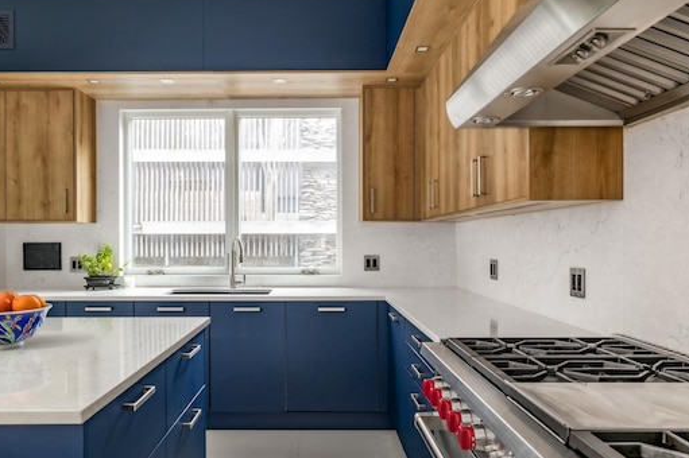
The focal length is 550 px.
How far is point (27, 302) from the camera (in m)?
1.775
